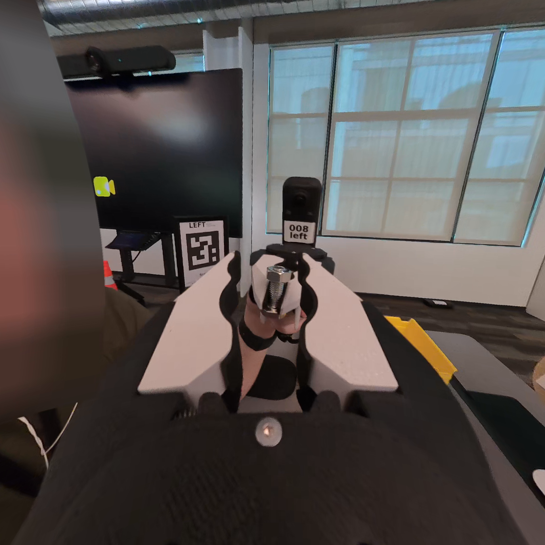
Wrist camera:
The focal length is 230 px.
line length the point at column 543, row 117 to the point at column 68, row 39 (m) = 4.97
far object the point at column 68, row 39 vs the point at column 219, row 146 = point at column 68, row 39
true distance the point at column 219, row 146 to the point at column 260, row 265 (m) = 1.47
